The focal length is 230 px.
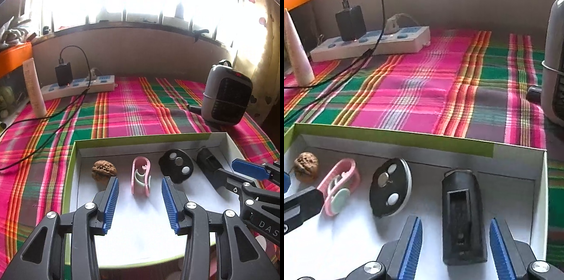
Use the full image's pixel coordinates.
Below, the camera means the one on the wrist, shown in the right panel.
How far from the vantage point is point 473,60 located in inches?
13.07

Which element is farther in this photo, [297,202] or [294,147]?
[294,147]

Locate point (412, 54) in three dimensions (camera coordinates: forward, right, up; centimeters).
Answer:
(37.4, -2.2, 14.3)

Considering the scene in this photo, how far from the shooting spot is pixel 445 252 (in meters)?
0.13

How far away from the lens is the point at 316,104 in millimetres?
317

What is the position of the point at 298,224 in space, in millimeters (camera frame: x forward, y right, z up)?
(115, -74, -46)

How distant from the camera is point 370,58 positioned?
39.4 cm

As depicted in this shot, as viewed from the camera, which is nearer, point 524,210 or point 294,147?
point 524,210

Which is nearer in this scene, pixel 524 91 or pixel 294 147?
pixel 294 147

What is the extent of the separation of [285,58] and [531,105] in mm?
559

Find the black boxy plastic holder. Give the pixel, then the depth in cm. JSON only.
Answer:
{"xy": [463, 219], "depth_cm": 13.5}

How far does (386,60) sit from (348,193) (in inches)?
10.30

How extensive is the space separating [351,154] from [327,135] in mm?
31

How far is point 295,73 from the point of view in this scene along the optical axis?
36.1cm

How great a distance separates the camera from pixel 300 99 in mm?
341

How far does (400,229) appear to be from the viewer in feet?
0.52

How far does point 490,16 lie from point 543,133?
1.182 ft

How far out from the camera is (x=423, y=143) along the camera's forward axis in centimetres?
18.0
